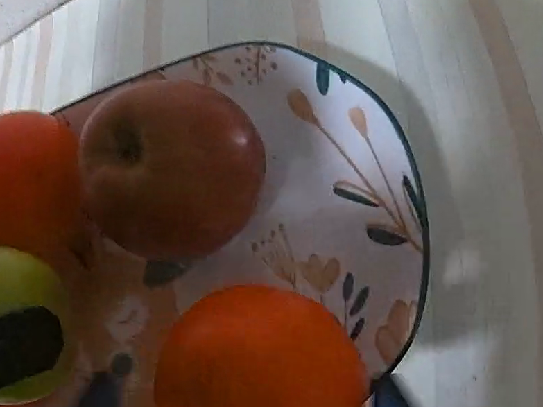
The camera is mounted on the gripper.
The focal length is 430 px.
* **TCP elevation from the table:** 41 mm
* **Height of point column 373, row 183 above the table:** 19 mm
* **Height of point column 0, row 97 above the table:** 0 mm
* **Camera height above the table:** 162 mm
